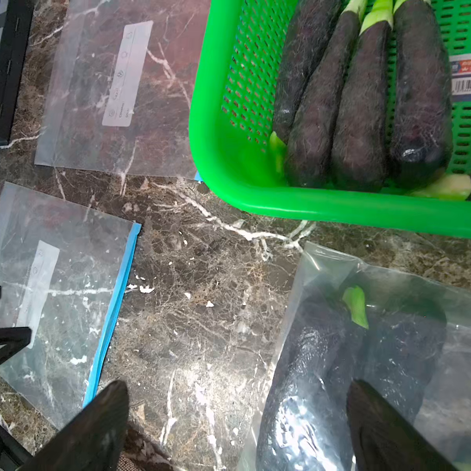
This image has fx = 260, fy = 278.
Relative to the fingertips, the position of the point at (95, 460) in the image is lower.
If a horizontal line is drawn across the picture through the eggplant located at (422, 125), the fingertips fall below it.
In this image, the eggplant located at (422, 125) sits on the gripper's right.
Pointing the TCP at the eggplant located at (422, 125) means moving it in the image up.
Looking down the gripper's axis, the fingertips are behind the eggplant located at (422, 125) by 5.1 inches.
